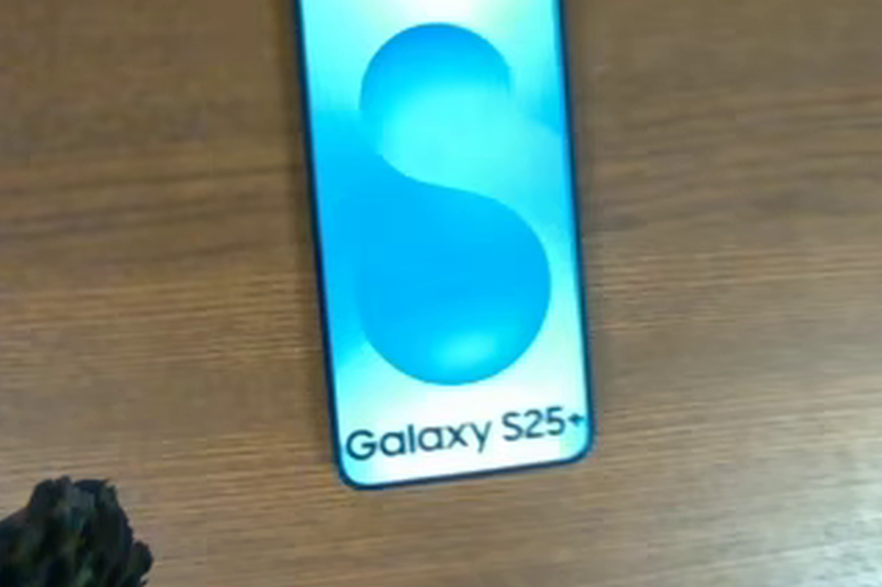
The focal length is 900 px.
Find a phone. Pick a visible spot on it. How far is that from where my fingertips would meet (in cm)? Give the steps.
Where the fingertips would meet: at (551, 528), depth: about 9.5 cm
Phone: at (428, 1), depth: about 25.0 cm
Ahead = object depth - fingertip depth = 25.0 - 9.5 = 15.5 cm
Right of the fingertips: about -3.6 cm
Down from the fingertips: about -9.2 cm
Total distance = sqrt(ahead^2 + right^2 + down^2) = sqrt(15.5^2 + (-3.6)^2 + (-9.2)^2) = 18.4 cm
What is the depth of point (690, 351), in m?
0.277
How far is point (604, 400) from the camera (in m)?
0.273
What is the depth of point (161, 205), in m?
0.247
